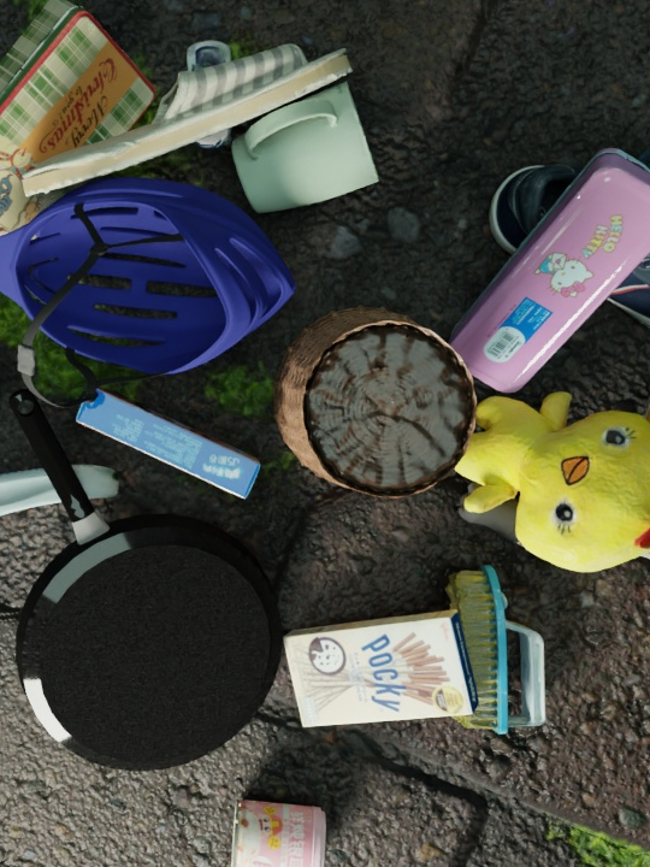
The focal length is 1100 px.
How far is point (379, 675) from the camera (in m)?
0.90
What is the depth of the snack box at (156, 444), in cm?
91.7
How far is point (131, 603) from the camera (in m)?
0.88
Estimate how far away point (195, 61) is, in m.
0.92
